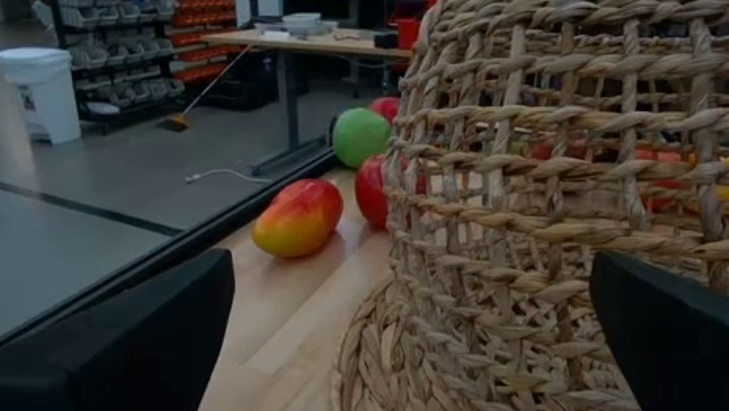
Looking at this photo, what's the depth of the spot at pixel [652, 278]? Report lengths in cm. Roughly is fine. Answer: 9
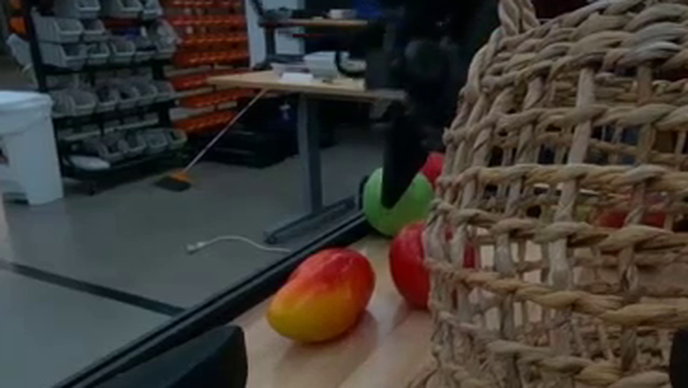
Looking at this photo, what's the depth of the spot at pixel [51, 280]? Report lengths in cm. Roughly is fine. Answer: 249
